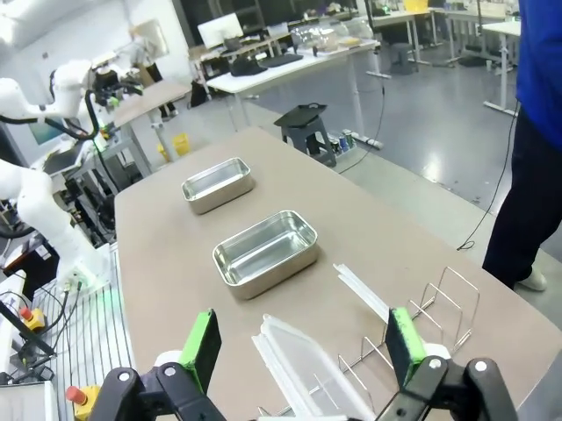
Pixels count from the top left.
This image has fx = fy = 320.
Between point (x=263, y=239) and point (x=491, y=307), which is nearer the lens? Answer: Point (x=491, y=307)
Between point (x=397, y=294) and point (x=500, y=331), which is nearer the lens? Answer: Point (x=500, y=331)
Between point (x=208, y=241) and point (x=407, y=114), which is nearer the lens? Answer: Point (x=208, y=241)
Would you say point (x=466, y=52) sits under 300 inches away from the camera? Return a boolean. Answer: True
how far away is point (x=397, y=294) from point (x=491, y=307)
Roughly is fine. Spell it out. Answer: Six inches
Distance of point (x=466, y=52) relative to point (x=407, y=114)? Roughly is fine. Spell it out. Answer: Seventy-seven inches
